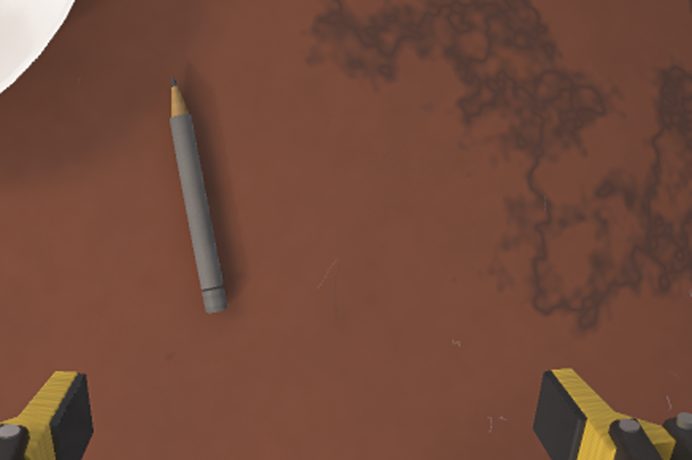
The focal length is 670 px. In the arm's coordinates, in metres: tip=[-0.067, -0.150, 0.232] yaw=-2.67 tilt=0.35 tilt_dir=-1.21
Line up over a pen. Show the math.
Pen: pixel (196, 203)
Spot straight below the gripper: (287, 348)
Offset right in the picture ≈ -0.039 m
Offset up in the picture ≈ 0.062 m
Picture right, in the arm's axes = (cos(yaw), sin(yaw)) = (cos(-2.67), sin(-2.67)) = (-0.891, -0.454)
Picture up, in the arm's axes = (-sin(yaw), cos(yaw)) = (0.454, -0.891)
Move = offset right × picture right + offset up × picture up = -0.039 × (-0.891, -0.454) + 0.062 × (0.454, -0.891) = (0.063, -0.038) m
Target = tip + move = (-0.067, -0.150) + (0.063, -0.038) = (-0.004, -0.188) m
Distance to move = √(0.063² + (-0.038)²) = 0.074 m
Lined up before moving (within 0.02 m)? 0.074 ≥ 0.02, so no
